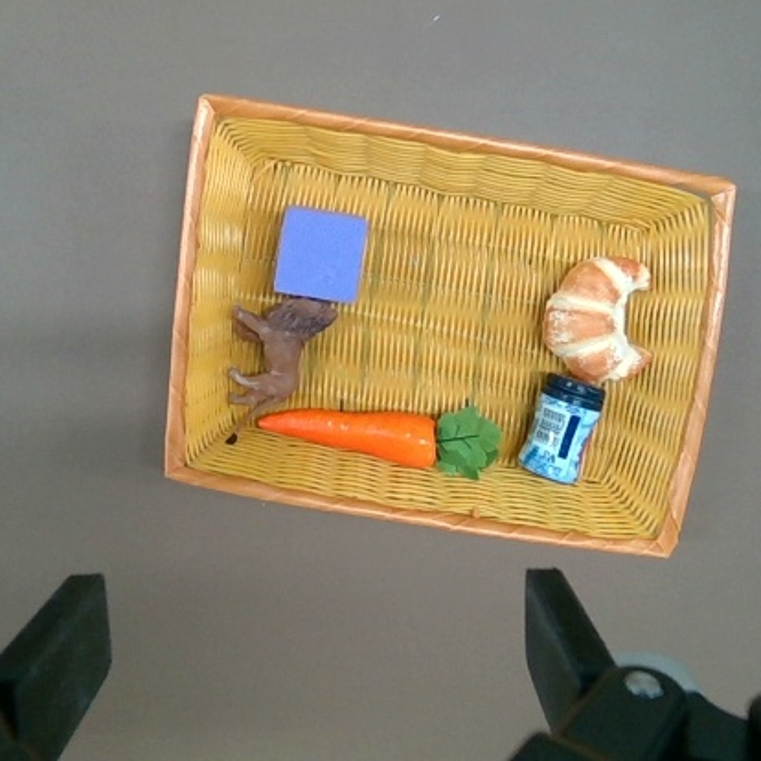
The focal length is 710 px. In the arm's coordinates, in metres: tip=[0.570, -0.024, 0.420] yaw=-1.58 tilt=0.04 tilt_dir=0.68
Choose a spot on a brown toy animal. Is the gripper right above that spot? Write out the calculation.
Brown toy animal: at (291, 320)
Going straight down, the gripper lands at: (360, 350)
Gap right in the image ≈ -0.052 m
Gap up in the image ≈ 0.028 m
Image right, in the arm's axes = (cos(yaw), sin(yaw)) = (cos(-1.58), sin(-1.58)) = (-0.009, -1.000)
Image up, in the arm's axes = (-sin(yaw), cos(yaw)) = (1.000, -0.009)
Move = gap right × image right + gap up × image up = -0.052 × (-0.009, -1.000) + 0.028 × (1.000, -0.009) = (0.028, 0.052) m
Goal = tip + move = (0.570, -0.024) + (0.028, 0.052) = (0.598, 0.028) m
Length of the move = √(0.028² + 0.052²) = 0.059 m
Lined up (within 0.02 m)? 0.059 ≥ 0.02, so no
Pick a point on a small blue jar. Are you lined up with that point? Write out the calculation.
Small blue jar: at (568, 410)
Going straight down, the gripper lands at: (360, 350)
Gap right in the image ≈ 0.159 m
Gap up in the image ≈ -0.044 m
Image right, in the arm's axes = (cos(yaw), sin(yaw)) = (cos(-1.58), sin(-1.58)) = (-0.009, -1.000)
Image up, in the arm's axes = (-sin(yaw), cos(yaw)) = (1.000, -0.009)
Move = gap right × image right + gap up × image up = 0.159 × (-0.009, -1.000) + (-0.044) × (1.000, -0.009) = (-0.045, -0.159) m
Goal = tip + move = (0.570, -0.024) + (-0.045, -0.159) = (0.525, -0.183) m
Length of the move = √((-0.045)² + (-0.159)²) = 0.165 m
Lined up (within 0.02 m)? 0.165 ≥ 0.02, so no
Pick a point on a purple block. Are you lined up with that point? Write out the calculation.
Purple block: at (322, 245)
Going straight down, the gripper lands at: (360, 350)
Gap right in the image ≈ -0.024 m
Gap up in the image ≈ 0.084 m
Image right, in the arm's axes = (cos(yaw), sin(yaw)) = (cos(-1.58), sin(-1.58)) = (-0.009, -1.000)
Image up, in the arm's axes = (-sin(yaw), cos(yaw)) = (1.000, -0.009)
Move = gap right × image right + gap up × image up = -0.024 × (-0.009, -1.000) + 0.084 × (1.000, -0.009) = (0.084, 0.023) m
Goal = tip + move = (0.570, -0.024) + (0.084, 0.023) = (0.654, -0.001) m
Length of the move = √(0.084² + 0.023²) = 0.087 m
Lined up (within 0.02 m)? 0.087 ≥ 0.02, so no
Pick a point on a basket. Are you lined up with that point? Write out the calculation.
Basket: at (482, 223)
Going straight down, the gripper lands at: (360, 350)
Gap right in the image ≈ 0.099 m
Gap up in the image ≈ 0.101 m
Image right, in the arm's axes = (cos(yaw), sin(yaw)) = (cos(-1.58), sin(-1.58)) = (-0.009, -1.000)
Image up, in the arm's axes = (-sin(yaw), cos(yaw)) = (1.000, -0.009)
Move = gap right × image right + gap up × image up = 0.099 × (-0.009, -1.000) + 0.101 × (1.000, -0.009) = (0.100, -0.100) m
Goal = tip + move = (0.570, -0.024) + (0.100, -0.100) = (0.670, -0.124) m
Length of the move = √(0.100² + (-0.100)²) = 0.141 m
Lined up (within 0.02 m)? 0.141 ≥ 0.02, so no
